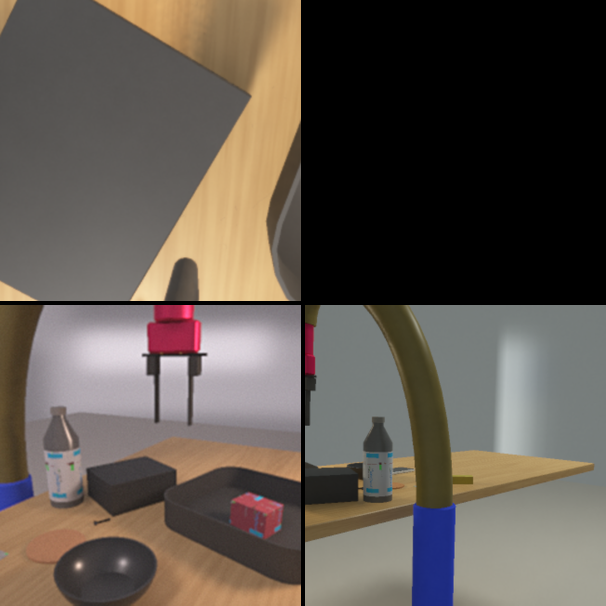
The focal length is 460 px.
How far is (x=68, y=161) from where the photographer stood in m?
0.244

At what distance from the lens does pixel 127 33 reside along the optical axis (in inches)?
9.01

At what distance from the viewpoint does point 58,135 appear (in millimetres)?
243

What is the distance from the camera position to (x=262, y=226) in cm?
29.5

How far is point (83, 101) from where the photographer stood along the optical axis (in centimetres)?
23.8

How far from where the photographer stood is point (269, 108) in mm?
284
